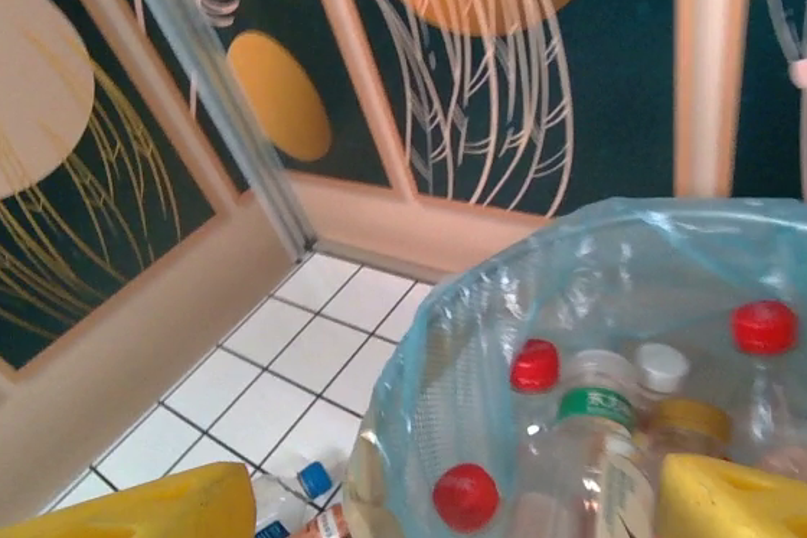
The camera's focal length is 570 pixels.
Seen in this image, does the plastic bottles at (600, 431) lie right or left of the gripper?

right

With a forward move of 240 mm, do the fingertips end up beyond where they'd be level with the plastic bottles at (600, 431)? Answer yes or no.

yes

